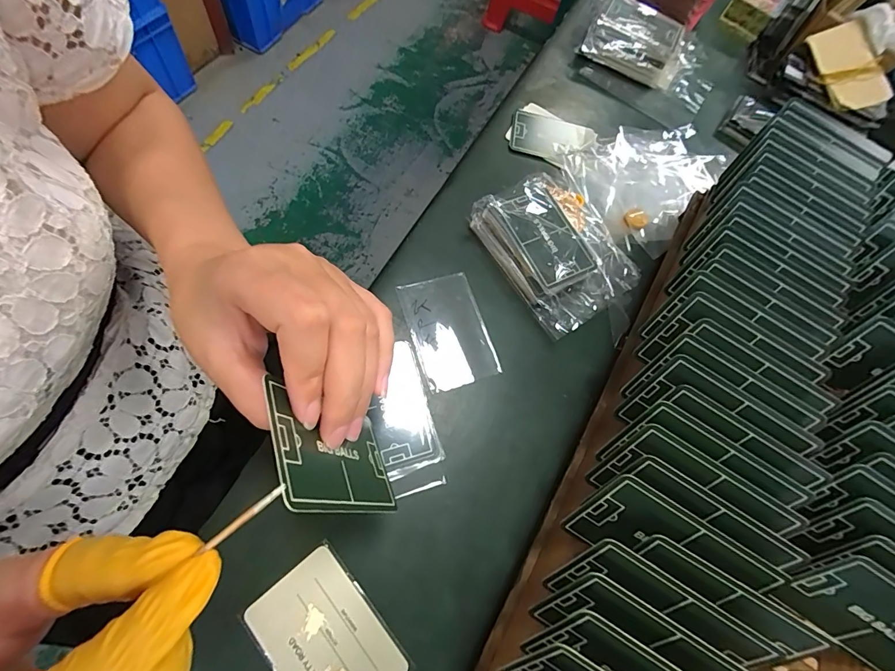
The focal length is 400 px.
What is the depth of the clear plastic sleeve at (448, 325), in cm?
30.8
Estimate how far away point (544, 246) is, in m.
0.308
